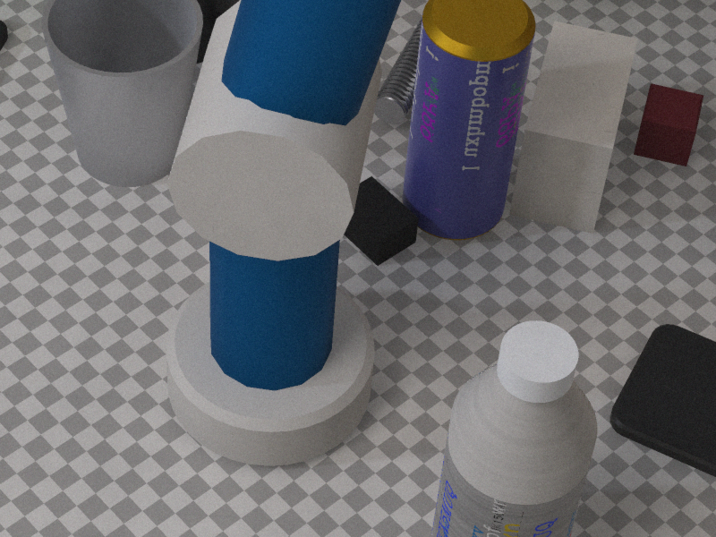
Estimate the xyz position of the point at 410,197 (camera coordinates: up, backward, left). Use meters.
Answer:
(0.036, -0.940, -0.027)

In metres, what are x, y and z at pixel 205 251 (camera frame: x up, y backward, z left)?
(0.009, -0.934, 0.077)

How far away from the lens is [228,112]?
705mm

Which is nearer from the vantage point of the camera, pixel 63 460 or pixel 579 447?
pixel 579 447

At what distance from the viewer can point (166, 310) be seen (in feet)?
2.981

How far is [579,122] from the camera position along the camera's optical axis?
0.919 meters

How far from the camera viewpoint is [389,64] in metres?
1.029

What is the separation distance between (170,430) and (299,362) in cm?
7.9

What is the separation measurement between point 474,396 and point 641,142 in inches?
11.63

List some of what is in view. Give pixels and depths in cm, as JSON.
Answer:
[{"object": "cube", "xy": [669, 124], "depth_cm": 97.1}, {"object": "cup", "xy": [124, 106], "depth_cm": 90.2}]

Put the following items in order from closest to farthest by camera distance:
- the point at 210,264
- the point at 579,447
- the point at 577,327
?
the point at 579,447 < the point at 210,264 < the point at 577,327

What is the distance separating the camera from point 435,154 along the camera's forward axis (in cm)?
90.1

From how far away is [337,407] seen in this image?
0.837 meters

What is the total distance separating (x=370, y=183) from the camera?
945 millimetres

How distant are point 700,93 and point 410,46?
0.541 ft

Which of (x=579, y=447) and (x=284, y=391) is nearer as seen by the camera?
(x=579, y=447)

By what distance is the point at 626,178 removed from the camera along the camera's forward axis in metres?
0.983

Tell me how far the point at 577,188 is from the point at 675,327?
86mm
